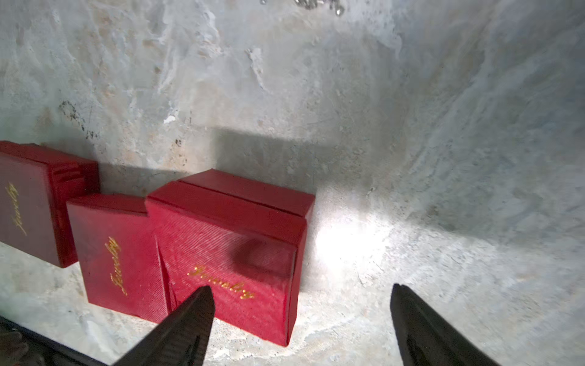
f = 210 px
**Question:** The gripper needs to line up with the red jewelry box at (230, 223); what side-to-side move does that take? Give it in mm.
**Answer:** 34 mm to the left

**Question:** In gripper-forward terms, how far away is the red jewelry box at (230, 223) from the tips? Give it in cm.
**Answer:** Roughly 2 cm

